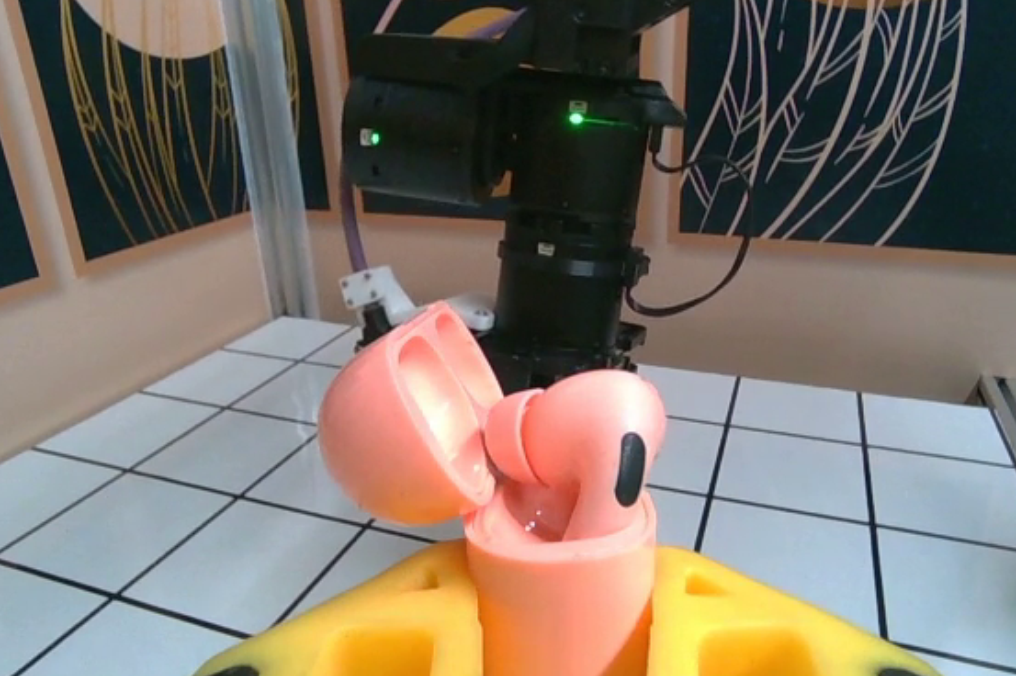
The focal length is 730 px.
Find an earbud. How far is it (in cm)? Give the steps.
Location: (581, 439)
Endpoints: (511, 480), (664, 432)
Size in pixels = sqrt((664 - 511)**2 + (480 - 432)**2) = 160 px
Actual size ~ 1.9 cm
Distance = focal length * actual size / size in pixels = 730 * 1.9 / 160 = 8.7 cm
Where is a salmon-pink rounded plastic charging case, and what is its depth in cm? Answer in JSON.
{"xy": [423, 439], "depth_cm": 7.1}
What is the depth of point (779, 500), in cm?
47.5
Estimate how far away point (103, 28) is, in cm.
62.0
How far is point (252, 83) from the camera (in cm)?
77.0
